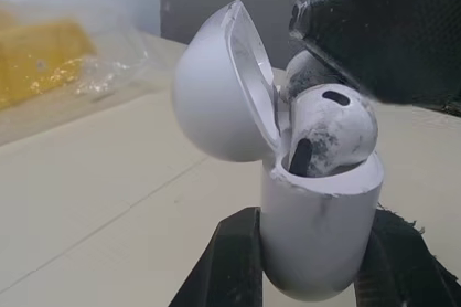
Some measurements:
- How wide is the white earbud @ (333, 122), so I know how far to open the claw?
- 1.5 cm
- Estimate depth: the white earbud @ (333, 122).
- 6.7 cm
